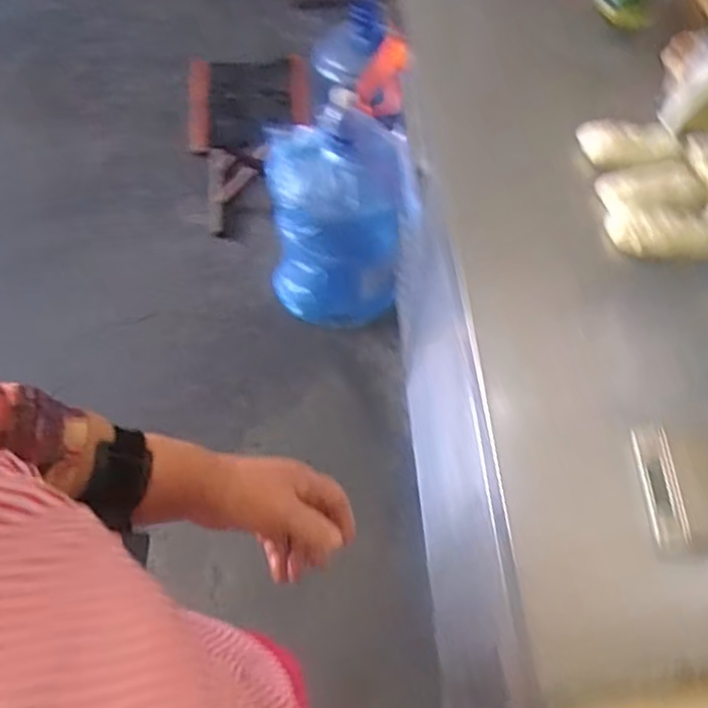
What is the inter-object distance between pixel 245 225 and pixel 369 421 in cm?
61.0

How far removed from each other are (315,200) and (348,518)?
92.8 centimetres

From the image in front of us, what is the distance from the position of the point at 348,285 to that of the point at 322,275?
70 millimetres

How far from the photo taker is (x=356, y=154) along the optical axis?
4.182ft

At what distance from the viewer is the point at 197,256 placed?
5.483ft

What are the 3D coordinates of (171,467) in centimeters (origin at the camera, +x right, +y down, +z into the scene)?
(-12.2, 7.6, 47.1)

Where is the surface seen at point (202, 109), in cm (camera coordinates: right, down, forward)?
(-31.0, -50.3, 144.6)

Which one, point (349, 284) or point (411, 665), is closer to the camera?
point (411, 665)

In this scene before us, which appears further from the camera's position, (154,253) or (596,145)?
(154,253)

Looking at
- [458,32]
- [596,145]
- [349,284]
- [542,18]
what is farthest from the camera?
[349,284]

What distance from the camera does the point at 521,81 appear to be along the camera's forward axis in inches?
47.76

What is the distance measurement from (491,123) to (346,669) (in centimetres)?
105.9

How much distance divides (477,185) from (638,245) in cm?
70.6

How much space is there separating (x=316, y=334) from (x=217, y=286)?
275 millimetres

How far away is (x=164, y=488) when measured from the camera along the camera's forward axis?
47.0cm

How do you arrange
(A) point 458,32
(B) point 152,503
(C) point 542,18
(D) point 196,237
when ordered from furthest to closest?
1. (D) point 196,237
2. (A) point 458,32
3. (C) point 542,18
4. (B) point 152,503

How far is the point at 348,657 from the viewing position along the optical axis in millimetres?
1258

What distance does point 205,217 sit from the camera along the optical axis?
1709 mm

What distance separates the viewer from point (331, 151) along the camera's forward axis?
1.289 metres

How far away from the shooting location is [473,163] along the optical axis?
1.345 meters

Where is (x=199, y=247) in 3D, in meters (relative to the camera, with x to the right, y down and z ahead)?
(-0.368, -0.256, 1.680)

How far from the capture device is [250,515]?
1.585 ft

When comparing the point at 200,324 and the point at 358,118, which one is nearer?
the point at 358,118
